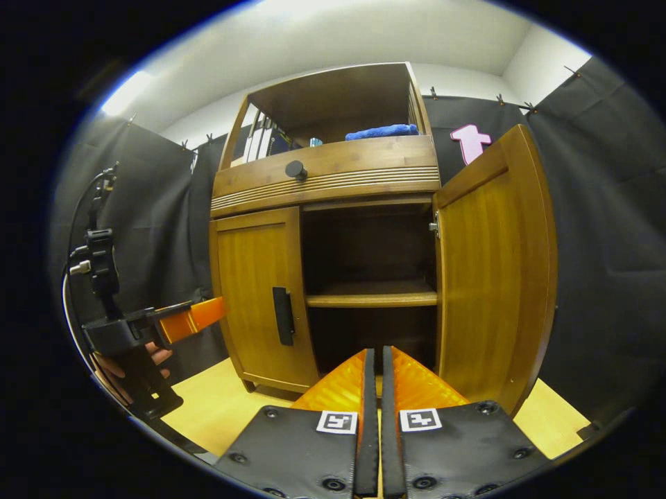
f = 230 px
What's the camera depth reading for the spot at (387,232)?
approx. 79.5 centimeters
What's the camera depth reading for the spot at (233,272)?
approx. 52.4 centimeters
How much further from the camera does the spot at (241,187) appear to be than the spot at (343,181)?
approx. 7.3 centimeters
